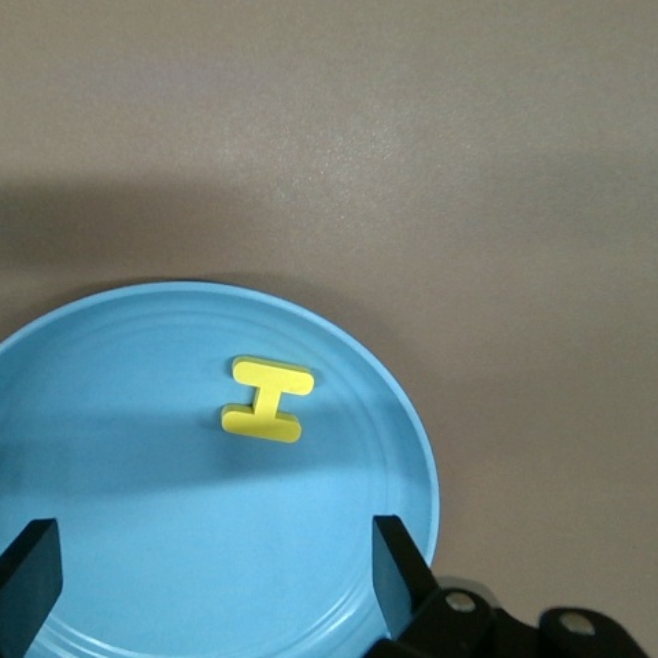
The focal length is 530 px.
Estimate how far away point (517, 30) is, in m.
0.19
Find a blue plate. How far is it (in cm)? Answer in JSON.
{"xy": [214, 542], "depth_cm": 22.2}
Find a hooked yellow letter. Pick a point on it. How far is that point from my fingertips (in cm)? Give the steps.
Where the fingertips would meet: at (217, 524), depth ~ 16.4 cm
Hooked yellow letter: at (259, 421), depth ~ 20.5 cm
Forward = object depth - fingertip depth = 20.5 - 16.4 = 4.1 cm
Right of the fingertips ~ 1.4 cm
Down from the fingertips ~ -2.5 cm
Straight-line distance = sqrt(forward**2 + right**2 + down**2) = sqrt(4.1**2 + 1.4**2 + (-2.5)**2) = 5.0 cm
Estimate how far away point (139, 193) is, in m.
0.19
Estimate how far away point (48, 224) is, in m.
0.19
